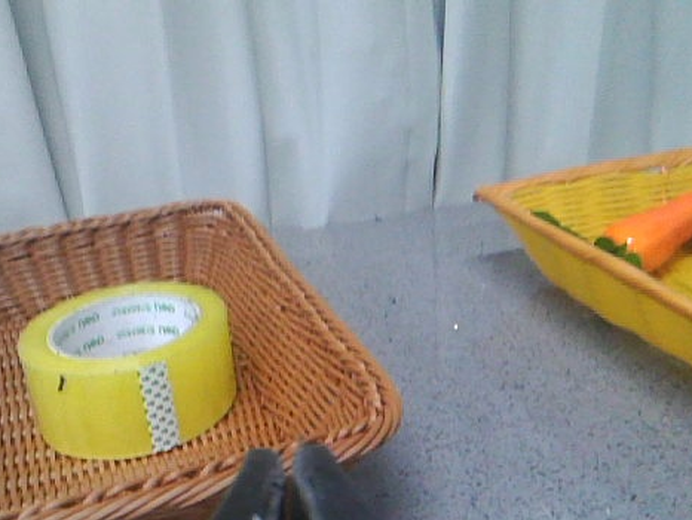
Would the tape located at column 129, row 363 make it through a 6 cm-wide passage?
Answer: No
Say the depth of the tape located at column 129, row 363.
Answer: ~35.0 cm
